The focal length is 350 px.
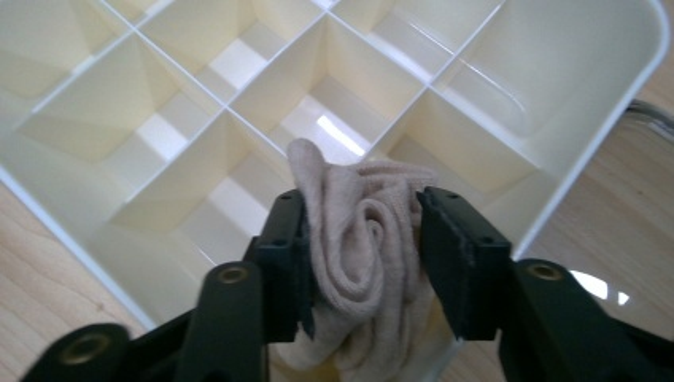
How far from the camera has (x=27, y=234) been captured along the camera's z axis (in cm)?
17.7

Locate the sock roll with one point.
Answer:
[358,239]

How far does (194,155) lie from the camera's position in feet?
0.483

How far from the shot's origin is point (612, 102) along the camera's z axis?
0.391 ft

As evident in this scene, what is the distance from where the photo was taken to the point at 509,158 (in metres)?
0.146

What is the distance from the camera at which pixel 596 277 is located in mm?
173

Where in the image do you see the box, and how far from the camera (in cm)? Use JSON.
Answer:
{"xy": [604, 104], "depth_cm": 12.5}

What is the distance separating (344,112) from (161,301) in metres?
0.129

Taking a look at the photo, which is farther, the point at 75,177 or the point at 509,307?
the point at 75,177

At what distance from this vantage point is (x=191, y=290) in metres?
0.144

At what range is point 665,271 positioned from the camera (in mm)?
175

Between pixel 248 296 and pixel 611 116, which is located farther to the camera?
pixel 611 116

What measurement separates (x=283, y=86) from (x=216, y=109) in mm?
34

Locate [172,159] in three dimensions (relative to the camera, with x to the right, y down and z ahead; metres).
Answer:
(-0.066, -0.012, 0.138)

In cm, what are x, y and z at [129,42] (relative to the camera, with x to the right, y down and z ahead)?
(-9.2, -6.6, 15.2)

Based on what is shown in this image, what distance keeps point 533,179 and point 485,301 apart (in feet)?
0.286

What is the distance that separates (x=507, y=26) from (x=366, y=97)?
7.8cm

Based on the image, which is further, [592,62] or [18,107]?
[18,107]

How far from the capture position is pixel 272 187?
7.18 inches
